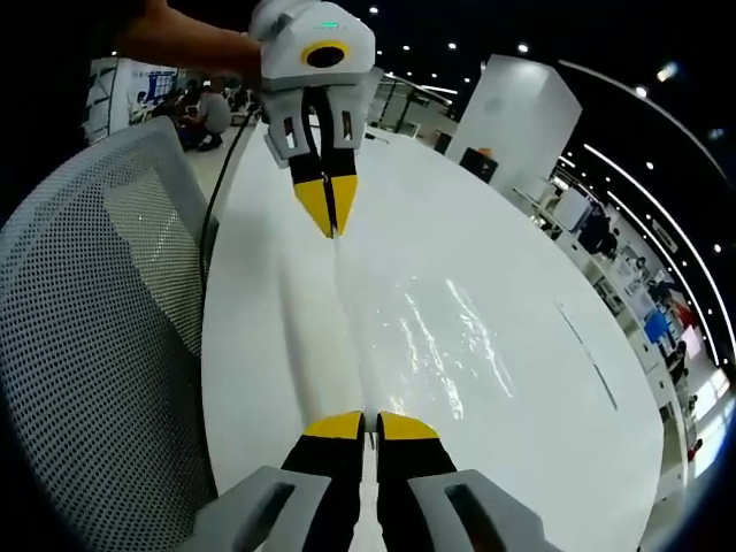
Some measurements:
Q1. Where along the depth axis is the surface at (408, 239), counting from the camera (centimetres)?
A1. ~34.5 cm.

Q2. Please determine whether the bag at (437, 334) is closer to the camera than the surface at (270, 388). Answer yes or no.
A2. No.

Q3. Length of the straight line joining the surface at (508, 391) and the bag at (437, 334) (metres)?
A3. ~0.104 m.

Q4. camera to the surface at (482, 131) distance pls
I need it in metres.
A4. ~1.789 m.

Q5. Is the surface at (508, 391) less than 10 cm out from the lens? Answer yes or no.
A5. No.

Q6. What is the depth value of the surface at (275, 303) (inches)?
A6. ~7.8 in.

